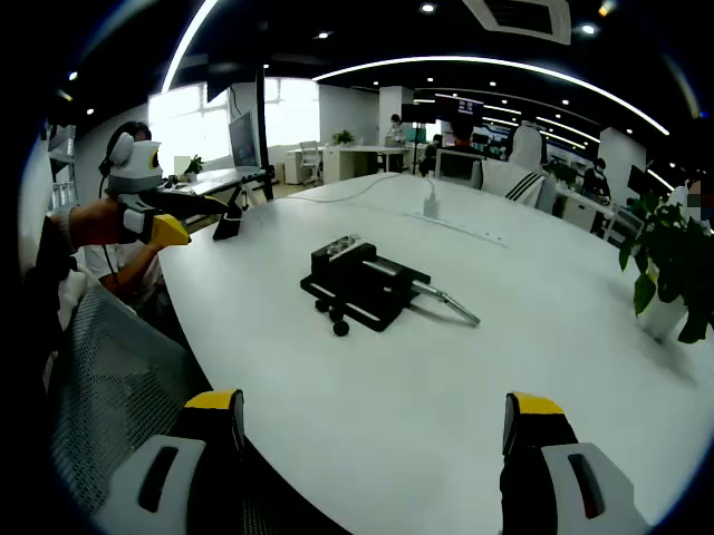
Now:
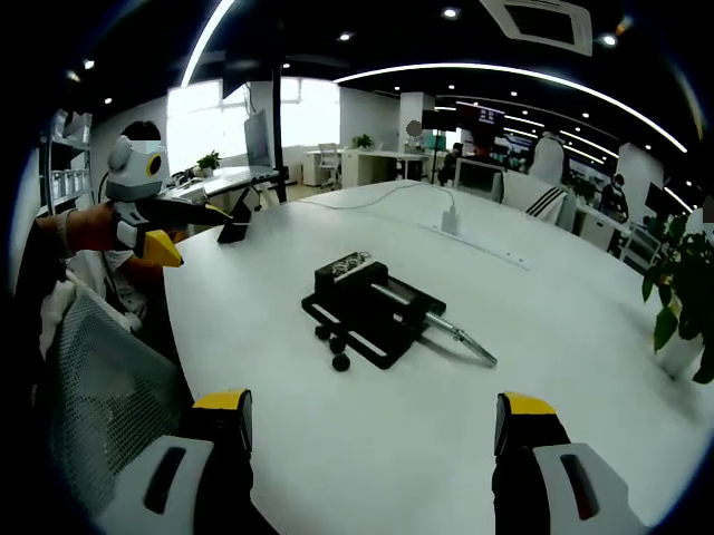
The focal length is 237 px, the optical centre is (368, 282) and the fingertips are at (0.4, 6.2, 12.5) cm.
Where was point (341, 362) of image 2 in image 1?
[341, 328]
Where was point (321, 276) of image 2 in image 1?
[317, 258]
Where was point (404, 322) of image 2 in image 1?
[394, 291]
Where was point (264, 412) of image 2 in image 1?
[266, 387]
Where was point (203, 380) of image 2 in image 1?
[212, 359]
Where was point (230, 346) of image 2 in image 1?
[234, 326]
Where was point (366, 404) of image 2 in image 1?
[365, 361]
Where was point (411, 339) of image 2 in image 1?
[401, 306]
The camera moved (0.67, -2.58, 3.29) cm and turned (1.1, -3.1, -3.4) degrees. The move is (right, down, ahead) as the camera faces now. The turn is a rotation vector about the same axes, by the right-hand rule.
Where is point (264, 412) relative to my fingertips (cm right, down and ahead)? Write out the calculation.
In image 1: (266, 387)
Lens distortion: too large to triangulate
Depth ~ 18.2 cm
Right of the camera ~ -9.6 cm
Down from the camera ~ 12.2 cm
Offset = (right, down, depth) - fingertips = (-9.6, 12.2, 18.2) - (0.4, 6.2, 12.5) = (-10.0, 6.0, 5.7) cm
Is that point where the fingertips would close? no
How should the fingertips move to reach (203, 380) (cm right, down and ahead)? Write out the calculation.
In image 1: (212, 359)
Lens distortion: too large to triangulate
Depth ~ 19.9 cm
Right of the camera ~ -18.2 cm
Down from the camera ~ 10.9 cm
Offset = (right, down, depth) - fingertips = (-18.2, 10.9, 19.9) - (0.4, 6.2, 12.5) = (-18.6, 4.7, 7.4) cm
Is that point where the fingertips would close? no
